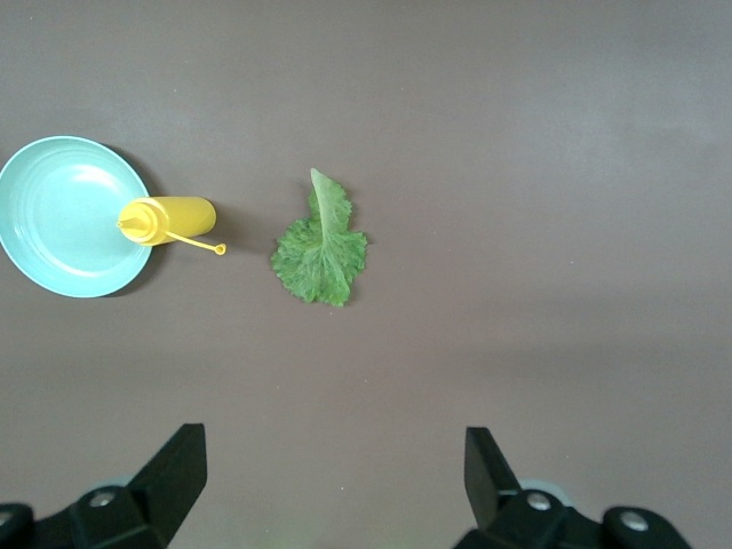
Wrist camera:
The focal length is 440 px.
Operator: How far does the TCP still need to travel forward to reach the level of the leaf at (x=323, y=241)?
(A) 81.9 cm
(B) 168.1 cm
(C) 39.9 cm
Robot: (C) 39.9 cm
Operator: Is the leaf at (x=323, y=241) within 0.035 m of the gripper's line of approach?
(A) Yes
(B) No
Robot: (B) No
